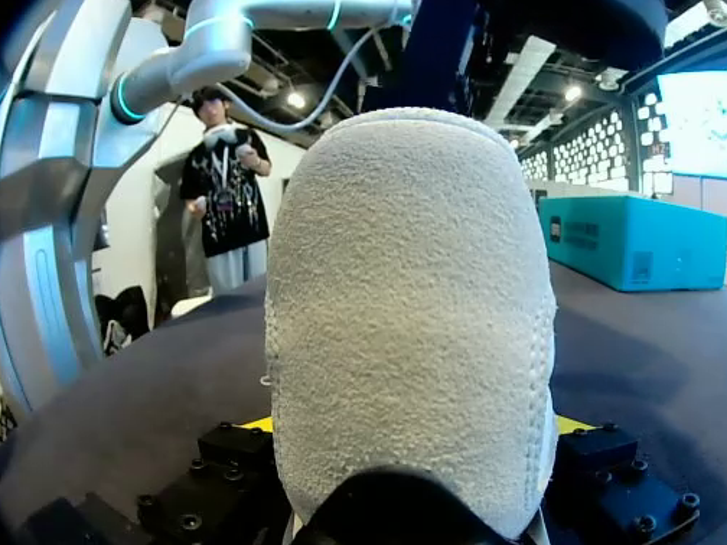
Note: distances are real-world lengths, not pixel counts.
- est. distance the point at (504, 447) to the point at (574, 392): 6 inches
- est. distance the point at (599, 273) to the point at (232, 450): 20 inches
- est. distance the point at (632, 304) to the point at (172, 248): 122 inches
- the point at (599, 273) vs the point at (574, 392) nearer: the point at (574, 392)
